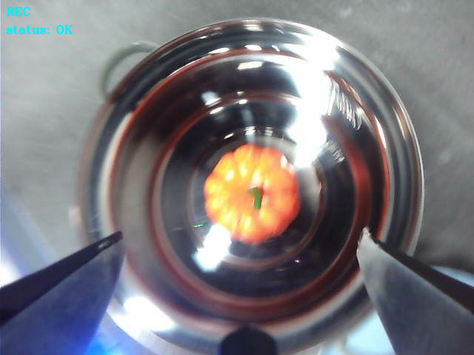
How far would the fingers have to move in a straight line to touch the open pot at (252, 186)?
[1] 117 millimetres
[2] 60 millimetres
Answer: 1
